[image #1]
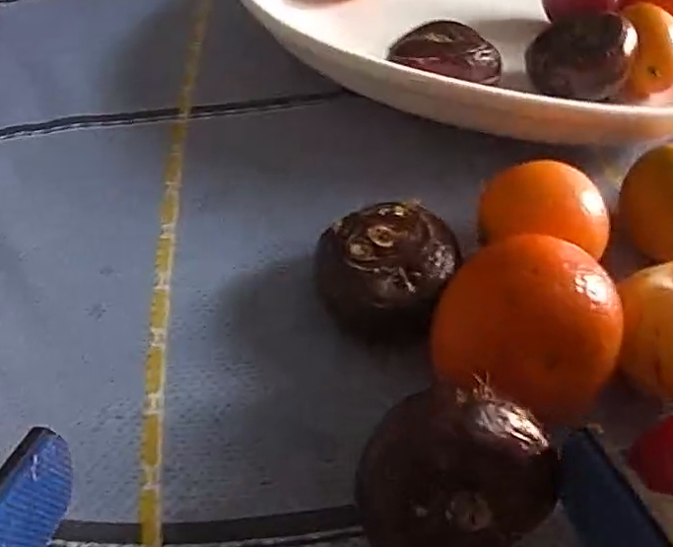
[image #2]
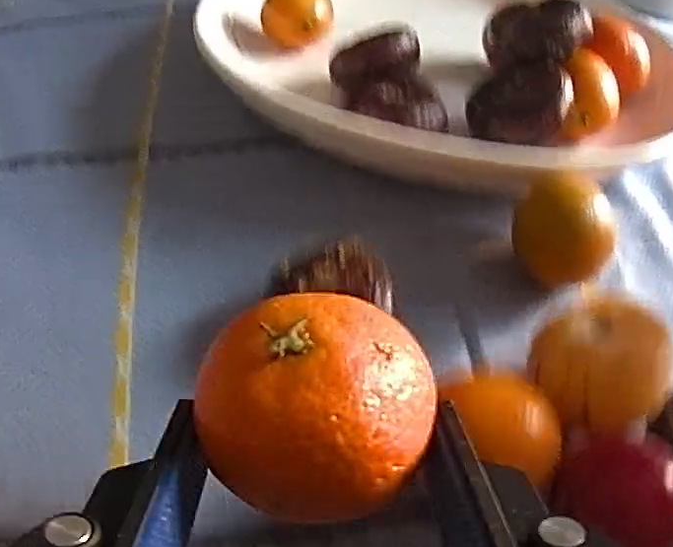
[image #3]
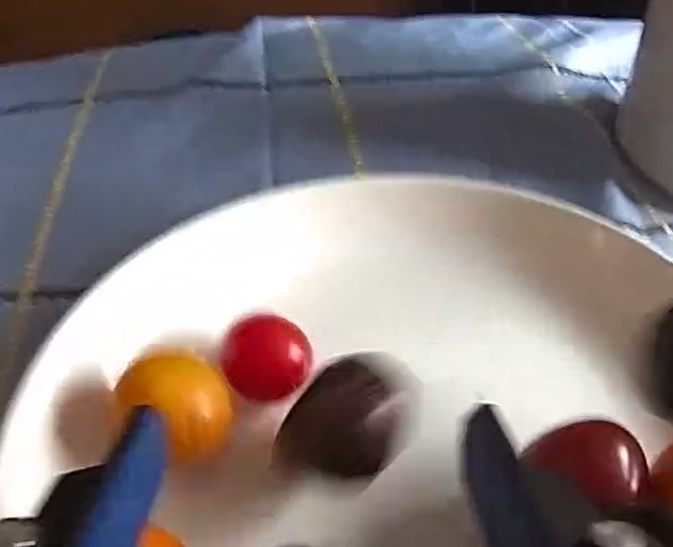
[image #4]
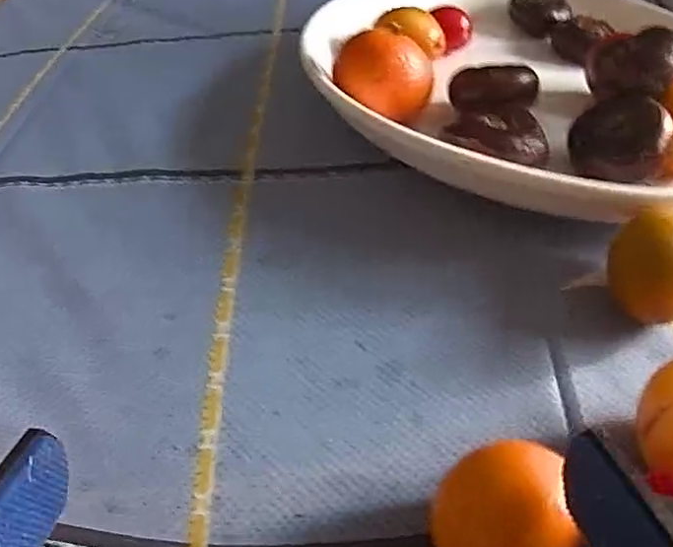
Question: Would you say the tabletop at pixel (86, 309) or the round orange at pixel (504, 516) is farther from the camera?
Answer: tabletop

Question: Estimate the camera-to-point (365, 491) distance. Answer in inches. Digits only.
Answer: 6.1

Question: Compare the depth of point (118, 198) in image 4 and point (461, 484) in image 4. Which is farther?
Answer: point (118, 198) in image 4

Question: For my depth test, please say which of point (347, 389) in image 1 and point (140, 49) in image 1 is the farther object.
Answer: point (140, 49) in image 1

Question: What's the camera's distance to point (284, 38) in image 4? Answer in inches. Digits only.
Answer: 14.6

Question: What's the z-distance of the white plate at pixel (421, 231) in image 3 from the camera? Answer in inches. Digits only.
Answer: 9.5

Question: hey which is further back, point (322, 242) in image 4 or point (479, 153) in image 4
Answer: point (322, 242) in image 4

